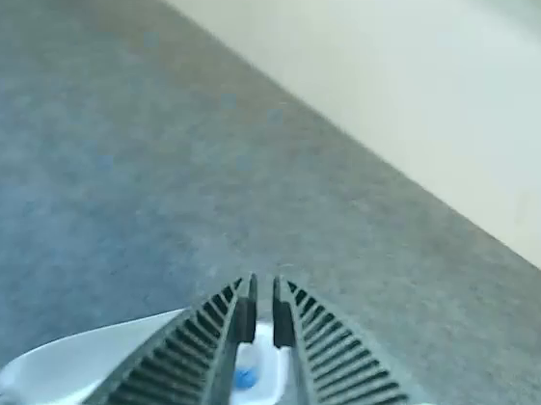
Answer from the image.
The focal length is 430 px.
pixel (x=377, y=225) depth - 18.9 inches.
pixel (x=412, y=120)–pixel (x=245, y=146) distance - 7.9 inches.
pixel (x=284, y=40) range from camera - 22.4 inches.
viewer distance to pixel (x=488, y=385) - 15.5 inches.
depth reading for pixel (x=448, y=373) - 15.3 inches.
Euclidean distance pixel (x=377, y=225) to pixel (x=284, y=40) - 10.7 inches.
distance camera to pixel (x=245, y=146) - 19.9 inches.
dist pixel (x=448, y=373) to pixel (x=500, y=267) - 6.5 inches.
